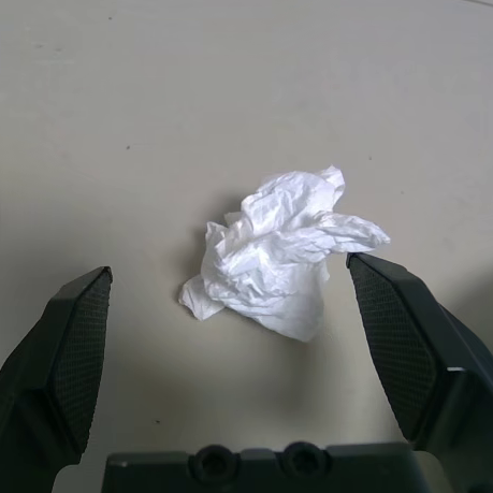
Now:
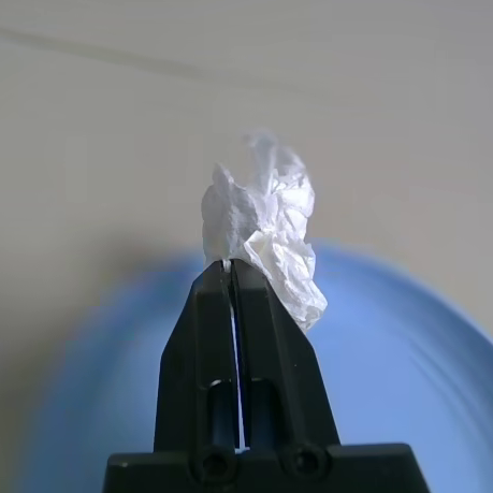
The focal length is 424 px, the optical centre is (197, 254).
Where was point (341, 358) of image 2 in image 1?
out of view
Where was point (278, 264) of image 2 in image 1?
moved
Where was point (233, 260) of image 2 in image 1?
moved
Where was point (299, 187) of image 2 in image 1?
moved
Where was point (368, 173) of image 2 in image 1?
out of view
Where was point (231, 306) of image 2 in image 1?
on the gripper
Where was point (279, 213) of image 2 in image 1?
moved
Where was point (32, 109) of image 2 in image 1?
[334, 38]
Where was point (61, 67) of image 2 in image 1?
out of view
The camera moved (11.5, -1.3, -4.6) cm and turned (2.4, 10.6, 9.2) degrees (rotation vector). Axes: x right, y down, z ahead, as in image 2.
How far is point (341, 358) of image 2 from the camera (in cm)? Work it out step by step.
In image 1: out of view, so can't triangulate
Depth by eye ≈ 18.1 cm
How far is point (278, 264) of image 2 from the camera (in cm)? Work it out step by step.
In image 1: it moved, so can't triangulate
Depth by eye ≈ 12.5 cm
